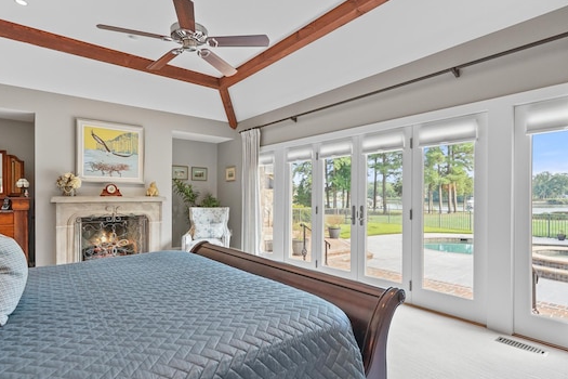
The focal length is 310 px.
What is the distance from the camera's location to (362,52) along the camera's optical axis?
364 centimetres

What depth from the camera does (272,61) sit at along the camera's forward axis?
13.8 ft

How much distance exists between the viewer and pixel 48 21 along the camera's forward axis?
342 centimetres

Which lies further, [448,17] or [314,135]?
[314,135]

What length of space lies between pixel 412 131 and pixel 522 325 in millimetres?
2051

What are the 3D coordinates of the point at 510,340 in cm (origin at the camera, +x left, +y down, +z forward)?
(-186, 124, 258)

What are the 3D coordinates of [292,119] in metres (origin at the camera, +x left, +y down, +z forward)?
(-0.13, -1.08, 4.93)

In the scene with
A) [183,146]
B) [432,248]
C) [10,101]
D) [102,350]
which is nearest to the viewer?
[102,350]

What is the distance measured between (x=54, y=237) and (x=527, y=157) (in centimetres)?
563

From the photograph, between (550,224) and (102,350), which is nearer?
(102,350)

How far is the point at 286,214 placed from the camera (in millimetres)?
5135

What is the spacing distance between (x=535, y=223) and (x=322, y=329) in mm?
2496

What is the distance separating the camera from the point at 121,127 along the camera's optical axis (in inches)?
194

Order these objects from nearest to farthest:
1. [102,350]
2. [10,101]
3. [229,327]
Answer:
[102,350] < [229,327] < [10,101]

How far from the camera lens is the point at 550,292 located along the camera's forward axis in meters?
2.60

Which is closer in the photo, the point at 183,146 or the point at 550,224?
the point at 550,224

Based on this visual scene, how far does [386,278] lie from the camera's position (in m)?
3.72

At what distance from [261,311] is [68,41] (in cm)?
431

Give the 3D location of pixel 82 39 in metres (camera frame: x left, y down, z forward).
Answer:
(2.47, -1.83, 3.86)

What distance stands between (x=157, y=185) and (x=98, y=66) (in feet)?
6.35

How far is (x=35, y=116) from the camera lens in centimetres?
431

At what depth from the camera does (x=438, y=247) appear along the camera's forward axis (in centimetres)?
331

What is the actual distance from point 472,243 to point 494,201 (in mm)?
465
